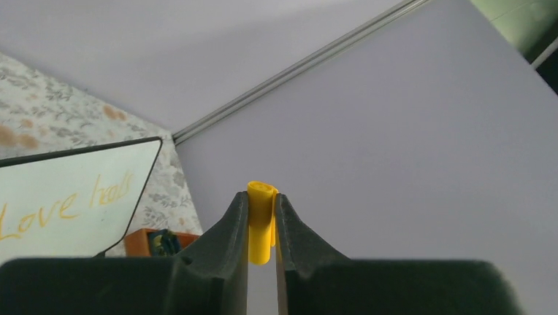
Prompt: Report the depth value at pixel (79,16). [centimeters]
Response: about 54.6 cm

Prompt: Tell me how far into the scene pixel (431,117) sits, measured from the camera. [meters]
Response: about 0.829 m

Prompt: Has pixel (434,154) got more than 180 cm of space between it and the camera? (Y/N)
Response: N

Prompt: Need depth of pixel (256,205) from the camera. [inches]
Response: about 5.7 in

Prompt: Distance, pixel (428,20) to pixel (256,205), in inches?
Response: about 37.0 in

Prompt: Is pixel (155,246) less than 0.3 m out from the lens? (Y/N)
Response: N

